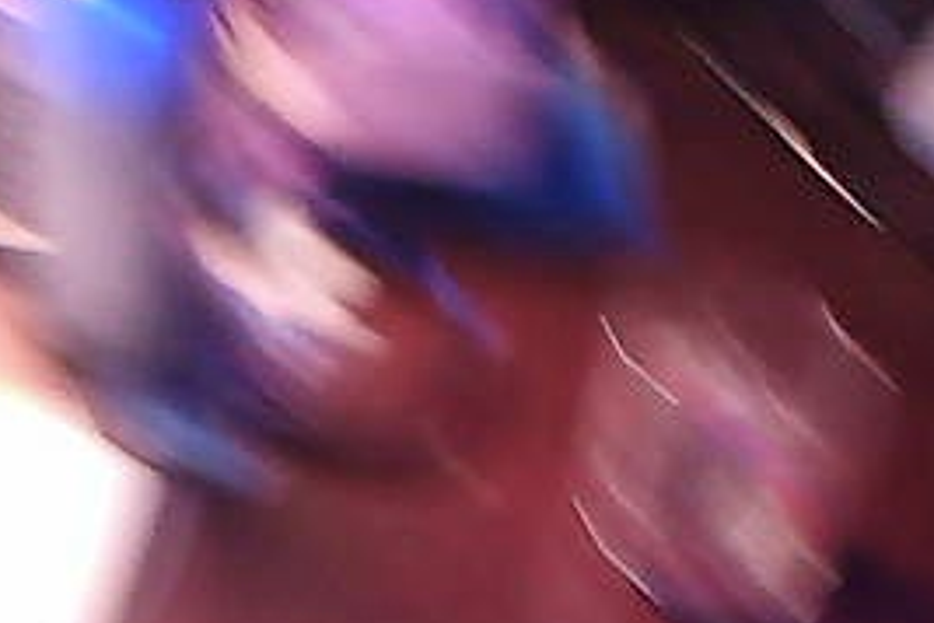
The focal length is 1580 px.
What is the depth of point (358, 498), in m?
0.581
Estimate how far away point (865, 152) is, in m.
0.778
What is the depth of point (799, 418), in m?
0.521
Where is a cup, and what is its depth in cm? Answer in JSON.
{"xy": [725, 463], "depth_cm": 49.6}
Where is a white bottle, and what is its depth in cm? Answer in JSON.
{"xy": [99, 145], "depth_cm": 55.2}
